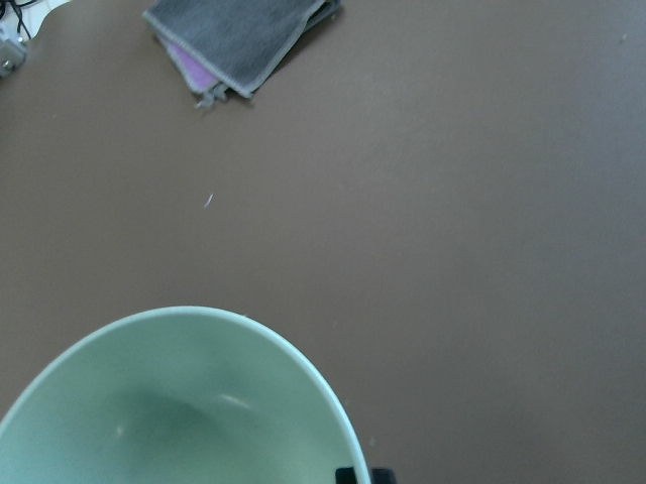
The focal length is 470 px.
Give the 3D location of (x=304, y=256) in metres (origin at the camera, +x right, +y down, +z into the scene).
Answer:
(-0.012, 0.010, 0.290)

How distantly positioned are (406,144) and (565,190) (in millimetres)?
96

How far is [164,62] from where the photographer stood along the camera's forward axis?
37.9 centimetres

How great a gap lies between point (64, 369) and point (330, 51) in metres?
0.268

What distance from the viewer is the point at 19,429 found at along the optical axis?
0.548 ft

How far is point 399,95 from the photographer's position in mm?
311

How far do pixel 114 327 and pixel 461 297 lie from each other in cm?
17.4

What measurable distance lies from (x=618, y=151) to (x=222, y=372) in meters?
0.241

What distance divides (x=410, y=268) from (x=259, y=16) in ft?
0.753

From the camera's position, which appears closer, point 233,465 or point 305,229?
point 233,465

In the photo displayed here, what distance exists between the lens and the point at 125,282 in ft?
1.041

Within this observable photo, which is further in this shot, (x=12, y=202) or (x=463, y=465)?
(x=12, y=202)

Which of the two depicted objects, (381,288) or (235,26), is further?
(235,26)

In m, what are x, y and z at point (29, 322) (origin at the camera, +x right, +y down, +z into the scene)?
(-0.207, 0.057, 0.327)

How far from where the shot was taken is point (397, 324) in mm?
261

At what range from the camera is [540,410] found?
22.9 centimetres

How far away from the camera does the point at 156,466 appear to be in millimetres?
198

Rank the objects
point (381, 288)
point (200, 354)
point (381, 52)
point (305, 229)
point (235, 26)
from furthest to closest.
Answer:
point (235, 26) > point (381, 52) > point (305, 229) > point (381, 288) > point (200, 354)

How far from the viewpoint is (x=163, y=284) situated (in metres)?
0.309

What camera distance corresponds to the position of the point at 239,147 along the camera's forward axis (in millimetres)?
330

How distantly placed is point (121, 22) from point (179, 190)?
7.45 inches

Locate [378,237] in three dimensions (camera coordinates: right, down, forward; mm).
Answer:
(32, -2, 281)

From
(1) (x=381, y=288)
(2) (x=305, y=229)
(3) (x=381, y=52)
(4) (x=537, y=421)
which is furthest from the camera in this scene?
(3) (x=381, y=52)
